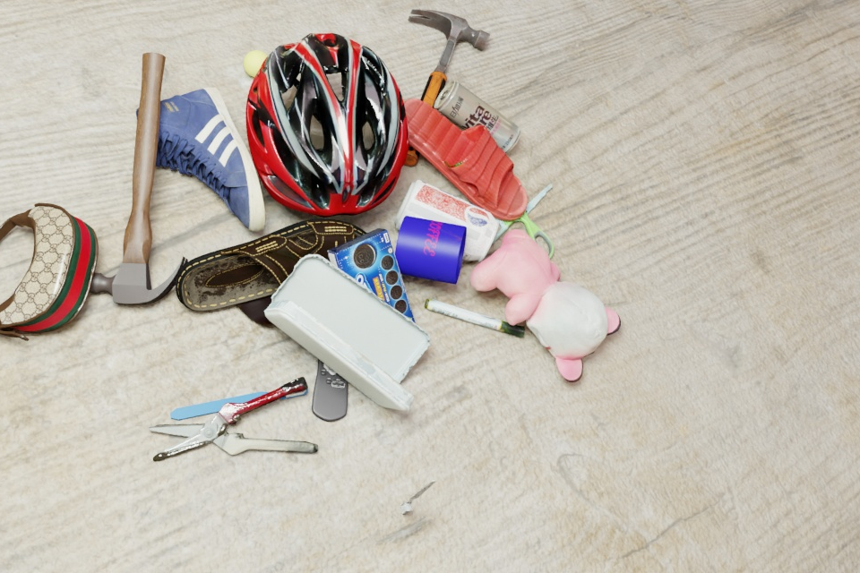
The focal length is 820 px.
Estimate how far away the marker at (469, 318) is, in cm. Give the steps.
Opposite edges: (424, 302), (525, 334)
Actual size across the view ≈ 14.7 cm
Size in the image = √((525 − 424)² + (334 − 302)²) = 106 px
Distance from the camera = focal length × actual size / size in the image = 820 × 14.7 / 106 = 113.7 cm
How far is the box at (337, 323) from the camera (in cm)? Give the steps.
Opposite edges: (271, 295), (413, 400)
Actual size across the view ≈ 21.8 cm
Size in the image = √((413 − 271)² + (400 − 295)²) = 177 px
Distance from the camera = focal length × actual size / size in the image = 820 × 21.8 / 177 = 101.0 cm
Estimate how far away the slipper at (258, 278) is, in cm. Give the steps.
Opposite edges: (178, 298), (364, 234)
Actual size across the view ≈ 25.2 cm
Size in the image = √((364 − 178)² + (298 − 234)²) = 197 px
Distance from the camera = focal length × actual size / size in the image = 820 × 25.2 / 197 = 104.9 cm
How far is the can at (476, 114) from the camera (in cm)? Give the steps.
Opposite edges: (440, 91), (516, 145)
Actual size across the view ≈ 14.5 cm
Size in the image = √((516 − 440)² + (145 − 91)²) = 93 px
Distance from the camera = focal length × actual size / size in the image = 820 × 14.5 / 93 = 127.8 cm
